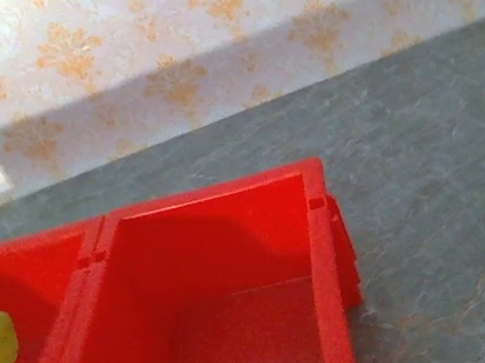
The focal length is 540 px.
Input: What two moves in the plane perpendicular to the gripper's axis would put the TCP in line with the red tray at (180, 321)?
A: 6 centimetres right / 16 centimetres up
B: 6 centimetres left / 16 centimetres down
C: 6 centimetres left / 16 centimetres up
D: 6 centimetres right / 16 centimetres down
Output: B: 6 centimetres left / 16 centimetres down
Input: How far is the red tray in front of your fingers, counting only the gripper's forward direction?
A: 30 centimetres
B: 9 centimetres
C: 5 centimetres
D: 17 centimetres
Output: D: 17 centimetres
